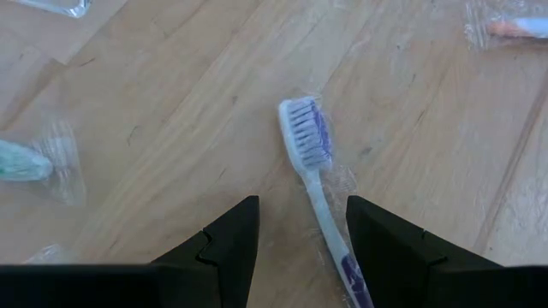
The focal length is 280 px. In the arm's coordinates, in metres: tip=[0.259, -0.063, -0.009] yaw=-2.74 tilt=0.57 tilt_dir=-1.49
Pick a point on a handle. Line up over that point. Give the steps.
Handle: pixel (336, 248)
Going straight down, the gripper lands at: (300, 205)
Error right in the image ≈ 0.014 m
Error up in the image ≈ -0.017 m
Image right, in the arm's axes = (cos(yaw), sin(yaw)) = (cos(-2.74), sin(-2.74)) = (-0.920, -0.391)
Image up, in the arm's axes = (-sin(yaw), cos(yaw)) = (0.391, -0.920)
Move = error right × image right + error up × image up = 0.014 × (-0.920, -0.391) + (-0.017) × (0.391, -0.920) = (-0.020, 0.010) m
New position = tip + move = (0.259, -0.063) + (-0.020, 0.010) = (0.239, -0.053) m
Length of the move = √((-0.020)² + 0.010²) = 0.022 m
Lined up before the move (within 0.02 m)? 0.022 ≥ 0.02, so no
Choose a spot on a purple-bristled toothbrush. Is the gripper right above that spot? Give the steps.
Purple-bristled toothbrush: pixel (310, 157)
Going straight down, the gripper lands at: (300, 205)
Error right in the image ≈ 0.003 m
Error up in the image ≈ 0.018 m
Image right, in the arm's axes = (cos(yaw), sin(yaw)) = (cos(-2.74), sin(-2.74)) = (-0.920, -0.391)
Image up, in the arm's axes = (-sin(yaw), cos(yaw)) = (0.391, -0.920)
Move = error right × image right + error up × image up = 0.003 × (-0.920, -0.391) + 0.018 × (0.391, -0.920) = (0.004, -0.018) m
New position = tip + move = (0.259, -0.063) + (0.004, -0.018) = (0.263, -0.081) m
Length of the move = √(0.004² + (-0.018)²) = 0.018 m
Lined up (within 0.02 m)? 0.018 < 0.02, so yes
